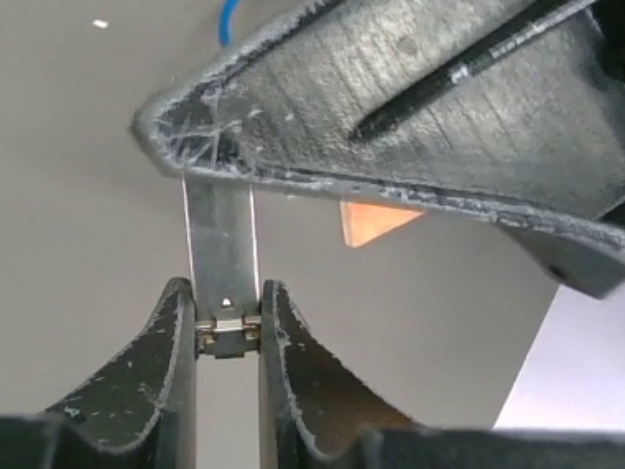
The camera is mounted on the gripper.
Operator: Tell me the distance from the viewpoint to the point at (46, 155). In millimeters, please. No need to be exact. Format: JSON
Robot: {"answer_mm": 363}
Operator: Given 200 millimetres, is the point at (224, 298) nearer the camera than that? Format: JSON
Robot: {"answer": true}
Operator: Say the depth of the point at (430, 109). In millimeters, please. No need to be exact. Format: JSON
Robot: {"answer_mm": 111}
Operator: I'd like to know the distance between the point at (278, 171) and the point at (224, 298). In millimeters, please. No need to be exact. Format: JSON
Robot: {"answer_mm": 32}
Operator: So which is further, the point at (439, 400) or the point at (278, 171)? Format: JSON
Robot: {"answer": "point at (439, 400)"}
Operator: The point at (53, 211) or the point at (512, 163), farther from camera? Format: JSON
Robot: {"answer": "point at (53, 211)"}
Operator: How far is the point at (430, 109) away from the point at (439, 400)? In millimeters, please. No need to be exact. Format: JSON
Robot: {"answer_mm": 594}
